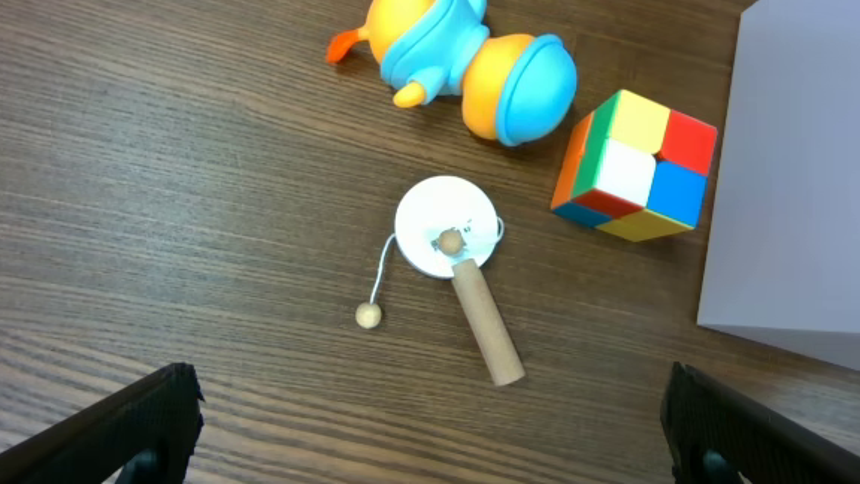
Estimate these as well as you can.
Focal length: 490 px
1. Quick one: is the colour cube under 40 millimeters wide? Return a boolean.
False
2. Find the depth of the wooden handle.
The wooden handle sits 222 millimeters from the camera.
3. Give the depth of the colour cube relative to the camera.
The image puts the colour cube at a depth of 208 millimeters.
